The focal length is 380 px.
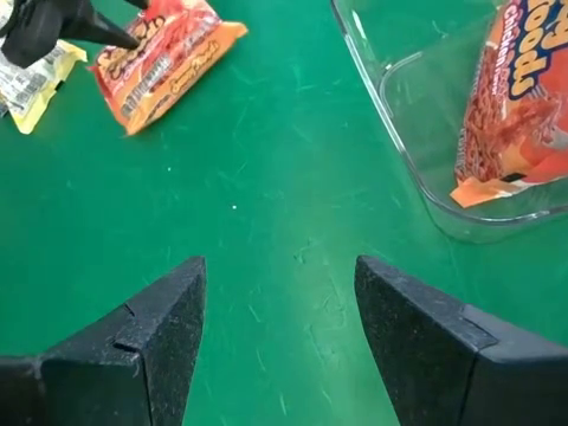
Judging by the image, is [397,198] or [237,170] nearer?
[397,198]

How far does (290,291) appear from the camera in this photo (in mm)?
281

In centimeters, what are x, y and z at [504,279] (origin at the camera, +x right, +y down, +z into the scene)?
(13.2, 4.0, 24.0)

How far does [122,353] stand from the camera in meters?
0.06

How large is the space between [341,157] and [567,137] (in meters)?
0.15

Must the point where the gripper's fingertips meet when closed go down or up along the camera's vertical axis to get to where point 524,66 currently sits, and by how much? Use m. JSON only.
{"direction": "up", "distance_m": 0.089}

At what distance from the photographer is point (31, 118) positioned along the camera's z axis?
1.414 feet

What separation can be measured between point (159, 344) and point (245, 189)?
0.840ft

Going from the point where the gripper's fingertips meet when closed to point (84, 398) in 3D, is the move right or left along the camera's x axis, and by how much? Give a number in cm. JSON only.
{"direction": "left", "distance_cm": 2.3}

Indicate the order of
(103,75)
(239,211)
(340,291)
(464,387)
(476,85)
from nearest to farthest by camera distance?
(464,387) < (476,85) < (340,291) < (239,211) < (103,75)

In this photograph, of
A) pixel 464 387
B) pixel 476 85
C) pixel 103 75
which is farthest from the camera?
pixel 103 75

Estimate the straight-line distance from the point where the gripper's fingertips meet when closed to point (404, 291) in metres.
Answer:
0.04

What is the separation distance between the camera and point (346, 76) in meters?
0.31

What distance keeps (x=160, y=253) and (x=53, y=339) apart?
0.14m

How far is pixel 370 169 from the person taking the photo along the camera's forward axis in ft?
0.94

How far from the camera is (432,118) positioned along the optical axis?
0.28 metres

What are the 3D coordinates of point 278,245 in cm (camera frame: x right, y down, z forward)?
(-0.5, 2.5, 29.3)

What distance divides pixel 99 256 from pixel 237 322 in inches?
6.18

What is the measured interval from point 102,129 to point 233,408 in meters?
0.30

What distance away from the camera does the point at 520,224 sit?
243 mm

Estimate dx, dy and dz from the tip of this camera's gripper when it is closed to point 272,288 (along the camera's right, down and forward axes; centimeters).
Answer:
(-1.0, 3.7, 17.6)

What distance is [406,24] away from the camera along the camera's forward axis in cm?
30.6

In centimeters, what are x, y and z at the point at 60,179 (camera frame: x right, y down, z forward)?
(-24.2, -3.7, 39.6)

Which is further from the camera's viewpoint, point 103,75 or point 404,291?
point 103,75

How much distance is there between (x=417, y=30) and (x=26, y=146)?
43.2 cm

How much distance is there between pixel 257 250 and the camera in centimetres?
29.8

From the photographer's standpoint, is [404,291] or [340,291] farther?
[340,291]
